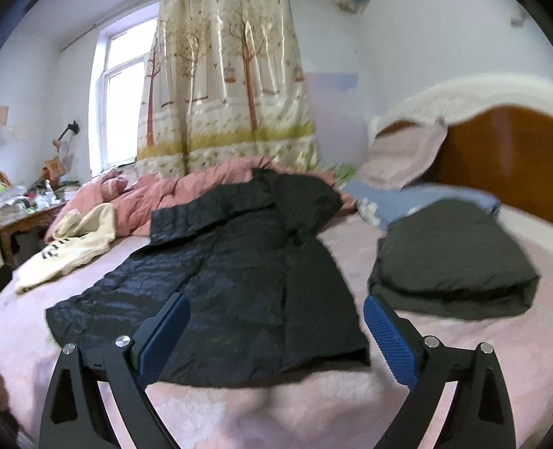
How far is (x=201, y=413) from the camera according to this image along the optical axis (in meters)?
0.147

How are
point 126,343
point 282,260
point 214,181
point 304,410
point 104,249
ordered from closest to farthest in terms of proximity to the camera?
point 126,343 → point 304,410 → point 282,260 → point 104,249 → point 214,181

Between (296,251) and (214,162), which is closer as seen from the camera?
(296,251)

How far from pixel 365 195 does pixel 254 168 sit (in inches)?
18.62

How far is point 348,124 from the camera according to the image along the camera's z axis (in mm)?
1384

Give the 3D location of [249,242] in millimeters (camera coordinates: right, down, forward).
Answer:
(-64, 43, 530)

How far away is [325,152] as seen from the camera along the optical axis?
4.718ft

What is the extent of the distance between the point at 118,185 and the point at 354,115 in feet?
4.927

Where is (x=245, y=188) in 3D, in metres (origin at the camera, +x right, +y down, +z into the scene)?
(-0.101, -0.119, 0.728)

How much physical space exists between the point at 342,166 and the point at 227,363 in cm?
146.2

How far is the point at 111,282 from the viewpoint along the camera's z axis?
14.94 inches

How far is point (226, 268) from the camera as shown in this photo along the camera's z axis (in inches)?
16.26

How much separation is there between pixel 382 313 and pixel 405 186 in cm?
77.5

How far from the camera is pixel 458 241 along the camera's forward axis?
0.255 meters

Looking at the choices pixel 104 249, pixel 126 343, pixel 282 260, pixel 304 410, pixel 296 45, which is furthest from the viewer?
pixel 296 45

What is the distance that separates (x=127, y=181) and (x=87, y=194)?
22.7 cm

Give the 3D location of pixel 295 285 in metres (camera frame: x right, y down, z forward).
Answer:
(0.030, 0.098, 0.346)

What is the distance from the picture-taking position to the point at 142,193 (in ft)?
2.737

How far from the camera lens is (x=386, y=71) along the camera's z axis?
3.430ft

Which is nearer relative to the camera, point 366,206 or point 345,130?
point 366,206

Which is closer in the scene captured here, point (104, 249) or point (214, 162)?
point (104, 249)

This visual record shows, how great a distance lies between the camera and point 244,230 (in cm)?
59.1

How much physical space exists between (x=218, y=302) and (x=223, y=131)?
1.171m
